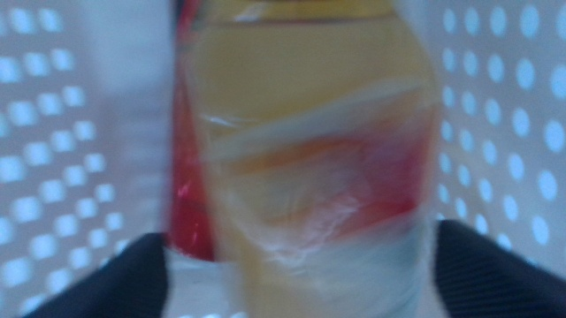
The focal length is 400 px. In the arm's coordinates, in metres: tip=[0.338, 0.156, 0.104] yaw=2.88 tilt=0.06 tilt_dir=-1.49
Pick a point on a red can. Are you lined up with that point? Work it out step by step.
Red can: pixel (191, 194)
Spot straight below the gripper: (294, 146)
Error right in the picture ≈ -0.059 m
Error up in the picture ≈ -0.023 m
Picture right, in the arm's axes = (cos(yaw), sin(yaw)) = (cos(2.88), sin(2.88)) = (-0.966, 0.259)
Picture up, in the arm's axes = (-sin(yaw), cos(yaw)) = (-0.259, -0.966)
Move = error right × picture right + error up × picture up = -0.059 × (-0.966, 0.259) + (-0.023) × (-0.259, -0.966) = (0.063, 0.007) m
Goal = tip + move = (0.338, 0.156) + (0.063, 0.007) = (0.401, 0.163) m
Distance to move = √(0.063² + 0.007²) = 0.063 m
Lined up (within 0.02 m)? 0.063 ≥ 0.02, so no
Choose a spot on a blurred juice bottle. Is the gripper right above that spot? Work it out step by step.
Blurred juice bottle: pixel (309, 151)
Spot straight below the gripper: (294, 146)
Error right in the picture ≈ 0.007 m
Error up in the picture ≈ -0.003 m
Picture right, in the arm's axes = (cos(yaw), sin(yaw)) = (cos(2.88), sin(2.88)) = (-0.966, 0.259)
Picture up, in the arm's axes = (-sin(yaw), cos(yaw)) = (-0.259, -0.966)
Move = error right × picture right + error up × picture up = 0.007 × (-0.966, 0.259) + (-0.003) × (-0.259, -0.966) = (-0.006, 0.005) m
Goal = tip + move = (0.338, 0.156) + (-0.006, 0.005) = (0.332, 0.161) m
Distance to move = √((-0.006)² + 0.005²) = 0.008 m
Lined up (within 0.02 m)? 0.008 < 0.02, so yes
